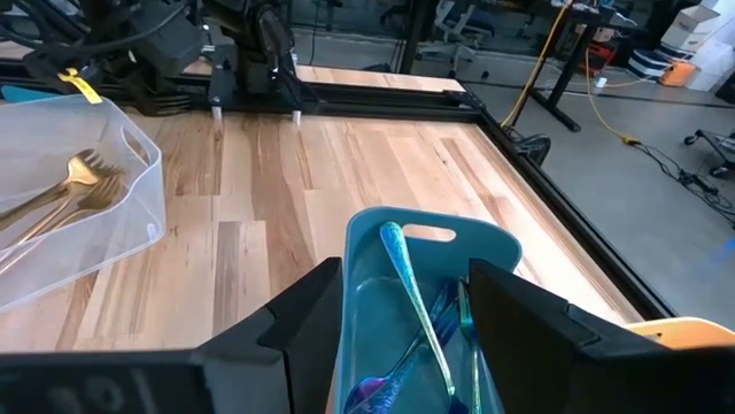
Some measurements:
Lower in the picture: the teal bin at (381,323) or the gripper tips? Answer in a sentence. The teal bin at (381,323) is lower in the picture.
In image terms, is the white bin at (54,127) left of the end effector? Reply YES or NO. YES.
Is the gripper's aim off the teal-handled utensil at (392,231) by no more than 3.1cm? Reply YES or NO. NO.
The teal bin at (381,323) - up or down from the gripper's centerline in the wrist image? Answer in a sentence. I'd say down.
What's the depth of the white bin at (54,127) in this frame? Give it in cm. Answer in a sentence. It's 35.4cm away.
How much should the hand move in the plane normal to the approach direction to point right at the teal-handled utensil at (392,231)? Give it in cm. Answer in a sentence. You'd move 0.3cm to the right and 7.0cm down.
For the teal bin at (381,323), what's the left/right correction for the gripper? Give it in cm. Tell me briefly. 0.5cm to the left, more or less.
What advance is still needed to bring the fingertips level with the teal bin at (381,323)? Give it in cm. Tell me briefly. 15.8cm in the pointing direction.
